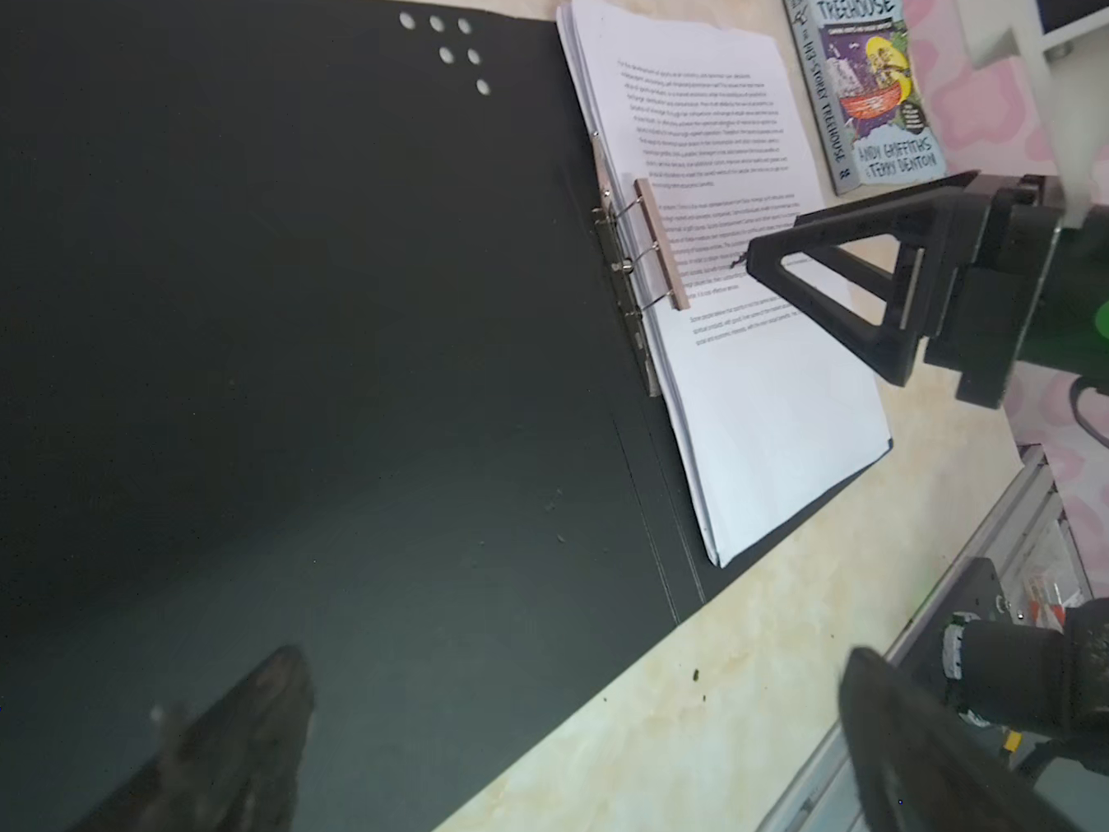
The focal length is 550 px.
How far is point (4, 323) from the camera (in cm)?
15.9
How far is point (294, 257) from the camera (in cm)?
20.7
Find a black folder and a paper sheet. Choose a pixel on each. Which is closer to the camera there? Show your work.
Black folder: at (257, 402), depth ≈ 19.2 cm
Paper sheet: at (685, 98), depth ≈ 35.9 cm
Compare the depths: 19.2 < 35.9
Answer: black folder
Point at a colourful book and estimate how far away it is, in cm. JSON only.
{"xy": [845, 2], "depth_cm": 48.0}
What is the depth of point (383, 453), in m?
0.21
